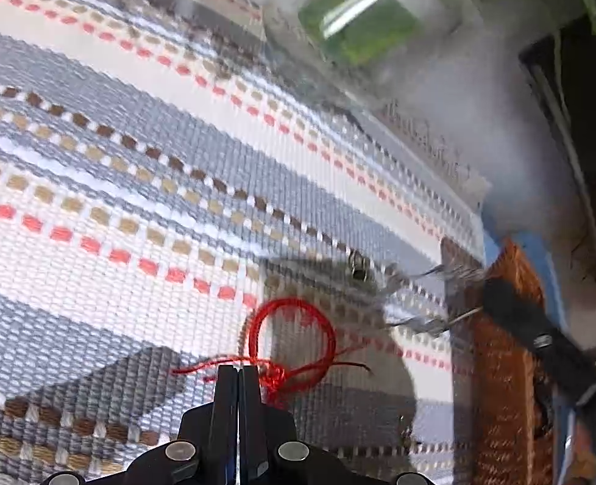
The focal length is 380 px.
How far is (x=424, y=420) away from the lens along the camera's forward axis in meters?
0.260

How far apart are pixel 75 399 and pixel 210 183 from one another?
12.6 cm

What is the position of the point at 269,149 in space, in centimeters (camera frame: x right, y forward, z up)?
(-1.7, 23.7, 6.0)

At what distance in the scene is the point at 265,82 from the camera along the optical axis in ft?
0.866

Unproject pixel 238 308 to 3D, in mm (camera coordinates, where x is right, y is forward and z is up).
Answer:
(-28, 177, -32)

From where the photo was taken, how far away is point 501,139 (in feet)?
1.507

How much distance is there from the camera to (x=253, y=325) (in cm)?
18.0

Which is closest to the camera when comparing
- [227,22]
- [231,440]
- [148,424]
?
[231,440]

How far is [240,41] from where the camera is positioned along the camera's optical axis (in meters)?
0.265

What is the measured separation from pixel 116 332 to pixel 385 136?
0.329 metres

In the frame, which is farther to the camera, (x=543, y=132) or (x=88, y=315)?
(x=543, y=132)

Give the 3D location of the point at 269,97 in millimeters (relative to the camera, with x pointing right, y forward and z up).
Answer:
(-18, 260, 106)

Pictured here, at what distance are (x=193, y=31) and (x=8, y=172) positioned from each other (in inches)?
6.81

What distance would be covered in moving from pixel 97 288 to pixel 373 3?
25.7 centimetres

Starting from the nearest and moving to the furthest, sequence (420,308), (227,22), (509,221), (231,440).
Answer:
1. (231,440)
2. (227,22)
3. (420,308)
4. (509,221)

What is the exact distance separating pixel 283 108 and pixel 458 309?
0.865 ft

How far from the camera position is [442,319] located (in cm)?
32.9

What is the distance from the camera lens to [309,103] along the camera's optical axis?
0.296 metres

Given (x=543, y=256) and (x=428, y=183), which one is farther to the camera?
(x=543, y=256)

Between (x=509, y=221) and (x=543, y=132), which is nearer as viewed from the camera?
(x=543, y=132)

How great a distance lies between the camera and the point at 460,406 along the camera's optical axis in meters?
0.309

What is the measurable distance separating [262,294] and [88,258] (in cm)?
8.9

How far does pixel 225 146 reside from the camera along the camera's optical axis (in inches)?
8.30
